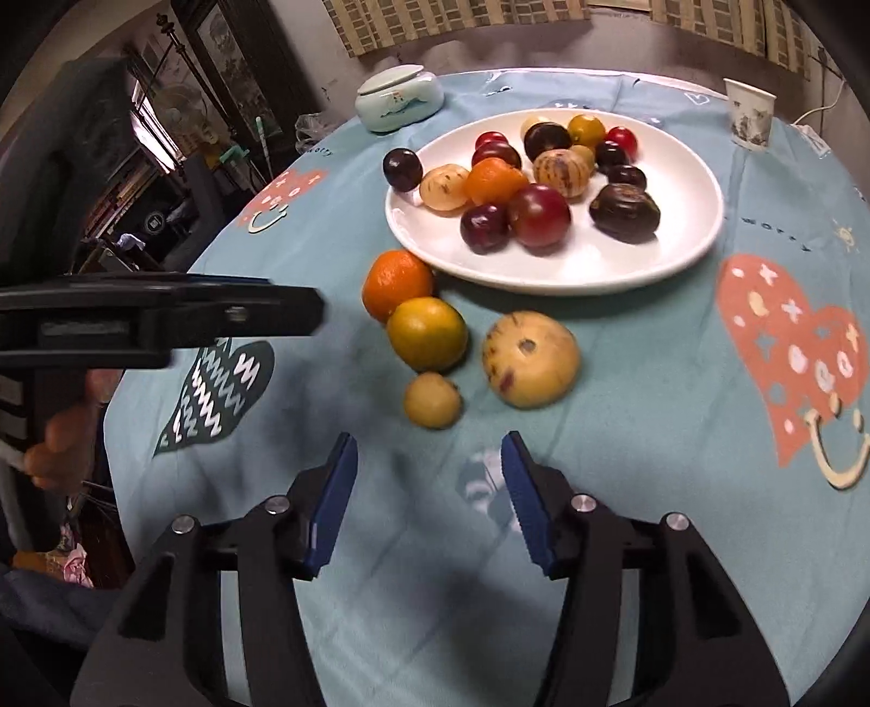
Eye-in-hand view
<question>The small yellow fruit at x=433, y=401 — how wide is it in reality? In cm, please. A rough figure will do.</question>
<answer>Roughly 3 centimetres.</answer>
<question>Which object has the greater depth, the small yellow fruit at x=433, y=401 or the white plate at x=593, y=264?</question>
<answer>The white plate.</answer>
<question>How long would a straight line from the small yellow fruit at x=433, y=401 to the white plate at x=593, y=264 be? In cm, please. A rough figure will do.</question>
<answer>That's roughly 12 centimetres.</answer>
